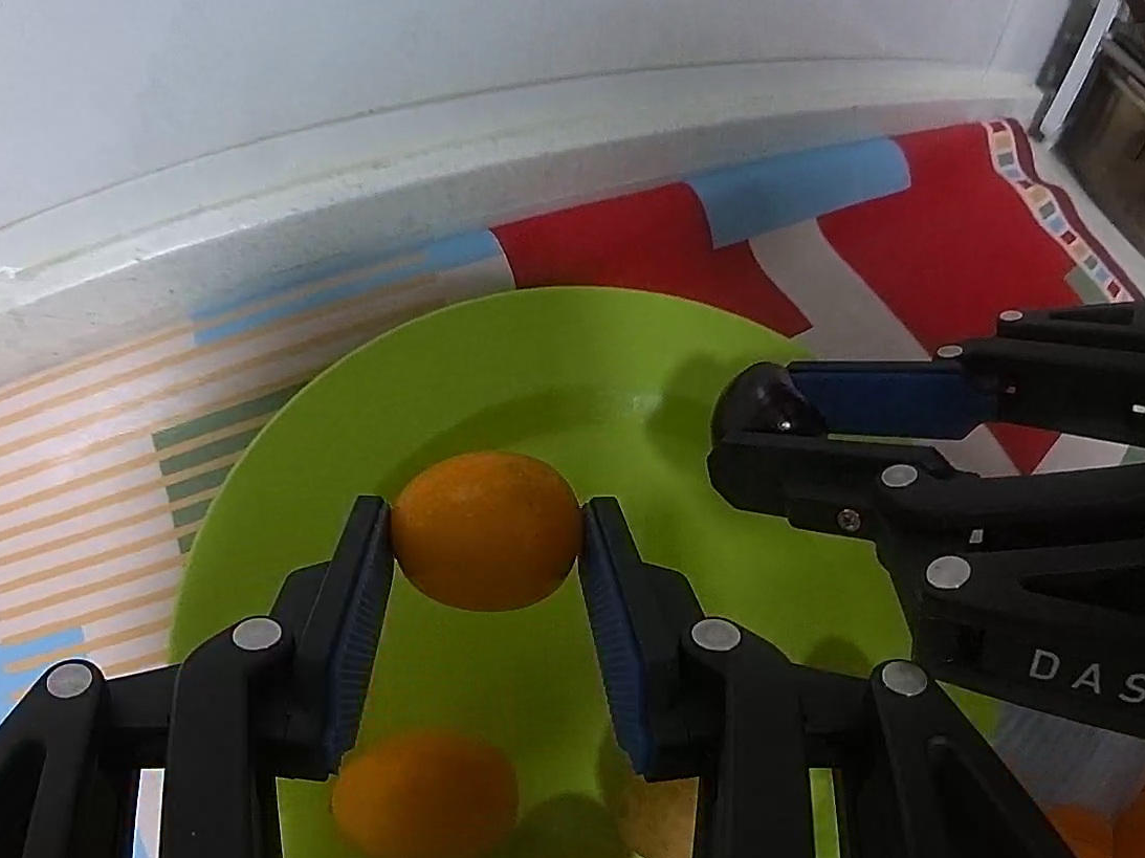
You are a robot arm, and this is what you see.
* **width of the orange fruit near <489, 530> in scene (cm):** 3.4
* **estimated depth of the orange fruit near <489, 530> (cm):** 10.3
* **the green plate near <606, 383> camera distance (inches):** 7.3
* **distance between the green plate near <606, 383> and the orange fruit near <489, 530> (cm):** 9.3
